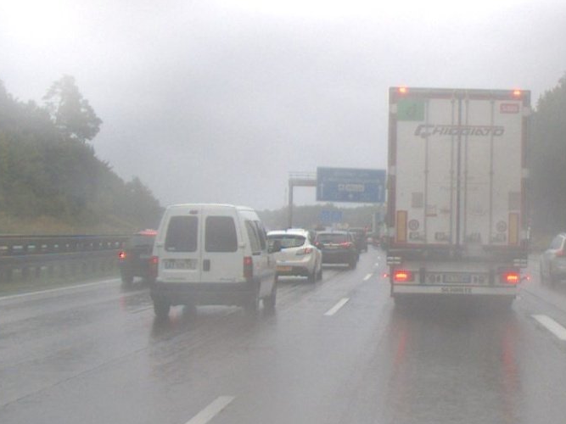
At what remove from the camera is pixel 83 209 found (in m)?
23.2

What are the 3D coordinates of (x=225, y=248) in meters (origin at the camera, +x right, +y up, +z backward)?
(-0.94, -0.57, -23.28)

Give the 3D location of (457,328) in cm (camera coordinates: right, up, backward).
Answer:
(316, -203, -2467)

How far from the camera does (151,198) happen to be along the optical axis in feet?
76.7

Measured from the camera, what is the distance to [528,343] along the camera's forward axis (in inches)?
961

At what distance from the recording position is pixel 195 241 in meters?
23.3

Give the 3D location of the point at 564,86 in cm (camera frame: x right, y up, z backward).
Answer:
(506, 216, -2431)

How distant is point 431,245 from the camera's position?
24.8m

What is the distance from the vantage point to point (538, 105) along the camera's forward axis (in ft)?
80.3

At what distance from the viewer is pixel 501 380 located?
24.5 m

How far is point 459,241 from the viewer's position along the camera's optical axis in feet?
81.1

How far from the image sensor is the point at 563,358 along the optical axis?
2434 cm
